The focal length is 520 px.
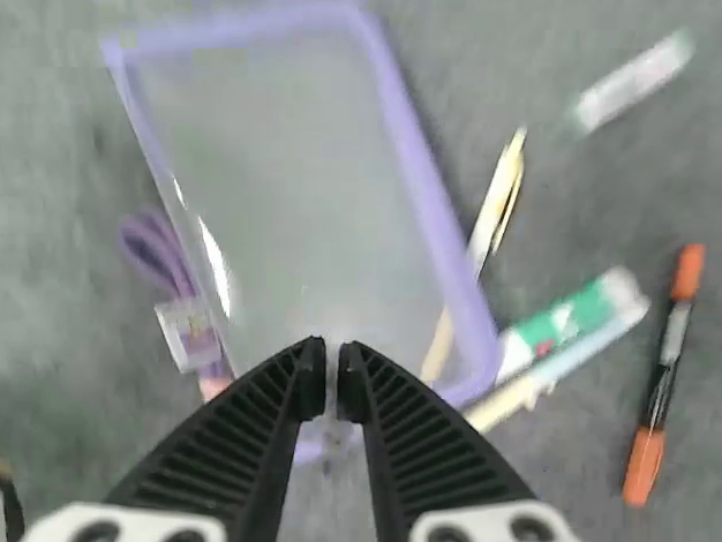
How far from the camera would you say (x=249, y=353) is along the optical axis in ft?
0.86

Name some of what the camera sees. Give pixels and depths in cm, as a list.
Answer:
- pale stick (497,205): 26.5 cm
- green-and-white tube (572,328): 25.7 cm
- orange marker (659,397): 26.9 cm

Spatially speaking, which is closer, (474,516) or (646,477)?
(474,516)

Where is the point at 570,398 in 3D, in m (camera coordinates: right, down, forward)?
(0.111, 0.068, 0.276)

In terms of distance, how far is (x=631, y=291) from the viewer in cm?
26.1

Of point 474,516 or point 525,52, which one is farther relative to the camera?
point 525,52

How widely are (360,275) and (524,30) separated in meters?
0.15

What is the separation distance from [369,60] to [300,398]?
0.20 metres

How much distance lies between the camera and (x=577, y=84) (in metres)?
0.27

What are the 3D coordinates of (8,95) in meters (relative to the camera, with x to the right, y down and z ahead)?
(-0.176, -0.088, 0.262)

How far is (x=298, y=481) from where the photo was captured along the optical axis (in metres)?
0.28

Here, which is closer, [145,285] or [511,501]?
[511,501]

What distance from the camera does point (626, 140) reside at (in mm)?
270

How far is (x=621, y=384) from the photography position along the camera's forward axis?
0.905 ft

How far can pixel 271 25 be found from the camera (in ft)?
0.86

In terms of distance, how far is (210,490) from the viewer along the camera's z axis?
3.24 inches

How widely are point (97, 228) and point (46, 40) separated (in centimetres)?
9.7

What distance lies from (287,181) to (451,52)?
10.7 cm
